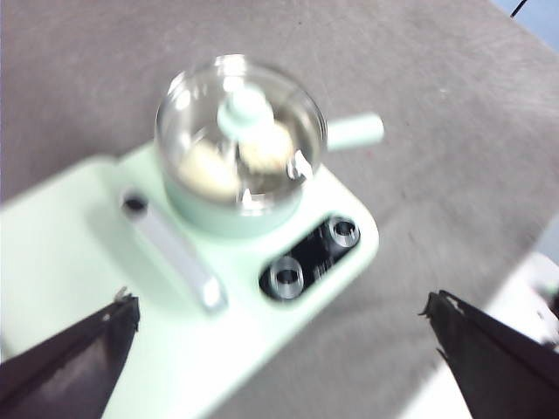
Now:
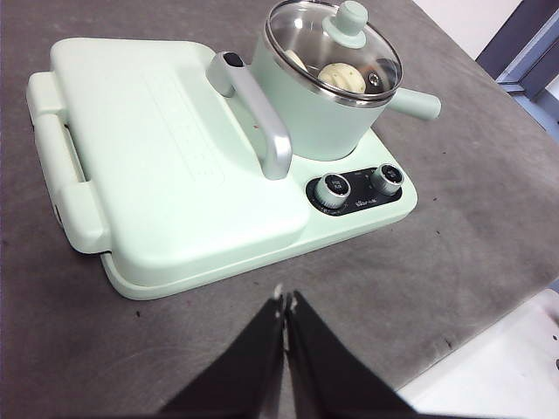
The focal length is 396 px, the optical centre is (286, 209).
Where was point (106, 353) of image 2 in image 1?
out of view
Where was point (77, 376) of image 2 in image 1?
out of view
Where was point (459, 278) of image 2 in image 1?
[439, 285]
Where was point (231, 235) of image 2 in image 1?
[191, 408]
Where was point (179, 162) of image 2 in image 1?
hidden
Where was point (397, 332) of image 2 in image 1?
[383, 376]
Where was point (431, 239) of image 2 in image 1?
[404, 250]
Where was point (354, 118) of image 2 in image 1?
[284, 209]
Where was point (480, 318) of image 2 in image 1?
hidden
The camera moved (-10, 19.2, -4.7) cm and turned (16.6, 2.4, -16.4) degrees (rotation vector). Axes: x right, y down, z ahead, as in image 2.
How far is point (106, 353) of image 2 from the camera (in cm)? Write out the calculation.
In image 1: out of view, so can't triangulate
Depth ≈ 30.6 cm
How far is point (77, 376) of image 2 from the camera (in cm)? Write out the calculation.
In image 1: out of view, so can't triangulate
Depth ≈ 29.1 cm
